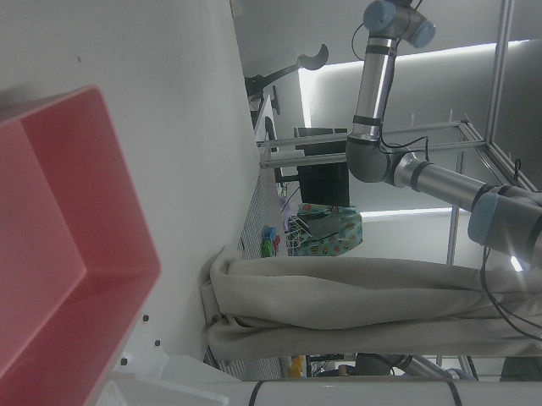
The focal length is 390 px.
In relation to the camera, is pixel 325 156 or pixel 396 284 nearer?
pixel 396 284

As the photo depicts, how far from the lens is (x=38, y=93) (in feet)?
1.47

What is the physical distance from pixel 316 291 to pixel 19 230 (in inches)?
24.28

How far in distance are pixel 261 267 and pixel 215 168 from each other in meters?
0.31

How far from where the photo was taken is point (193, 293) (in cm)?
84.9

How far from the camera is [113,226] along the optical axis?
0.47 metres

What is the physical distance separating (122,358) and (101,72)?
1.359 ft

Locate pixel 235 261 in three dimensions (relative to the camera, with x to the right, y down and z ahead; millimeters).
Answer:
(-94, 154, 992)

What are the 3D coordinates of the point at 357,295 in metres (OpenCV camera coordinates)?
(0.189, 0.211, 0.871)

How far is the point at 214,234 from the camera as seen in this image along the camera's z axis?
1023mm

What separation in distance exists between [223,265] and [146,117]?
1.376ft

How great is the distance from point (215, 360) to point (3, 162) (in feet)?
2.37

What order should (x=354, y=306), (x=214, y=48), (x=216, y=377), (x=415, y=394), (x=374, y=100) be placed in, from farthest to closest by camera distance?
(x=214, y=48)
(x=374, y=100)
(x=354, y=306)
(x=216, y=377)
(x=415, y=394)

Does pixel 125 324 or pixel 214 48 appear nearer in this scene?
pixel 125 324

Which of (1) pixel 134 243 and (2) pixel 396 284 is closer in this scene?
(1) pixel 134 243

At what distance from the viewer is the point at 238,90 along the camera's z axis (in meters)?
1.40

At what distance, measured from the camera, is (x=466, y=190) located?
0.99 m

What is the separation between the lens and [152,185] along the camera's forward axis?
70.5 centimetres

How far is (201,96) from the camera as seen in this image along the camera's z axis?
1.01 m

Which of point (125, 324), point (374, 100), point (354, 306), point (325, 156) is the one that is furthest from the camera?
point (325, 156)

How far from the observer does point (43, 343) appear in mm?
406

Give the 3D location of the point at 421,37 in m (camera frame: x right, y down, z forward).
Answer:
(0.406, -0.449, 1.071)

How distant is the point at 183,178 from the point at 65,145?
0.42 metres
